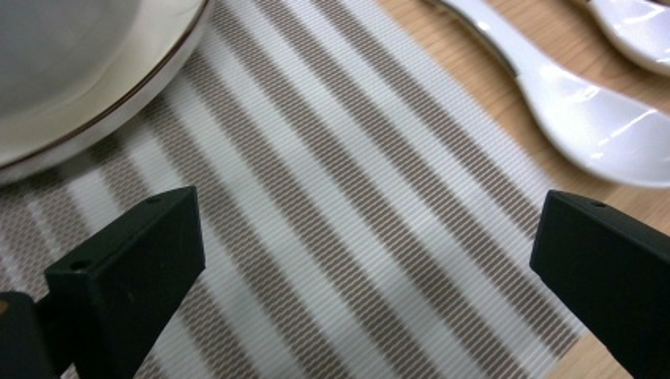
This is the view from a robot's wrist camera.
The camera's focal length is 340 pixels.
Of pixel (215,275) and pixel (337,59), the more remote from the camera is pixel (337,59).
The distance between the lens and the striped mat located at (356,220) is 12.5 cm.
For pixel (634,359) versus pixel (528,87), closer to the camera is pixel (634,359).
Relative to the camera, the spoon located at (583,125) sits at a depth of 13.5 cm.
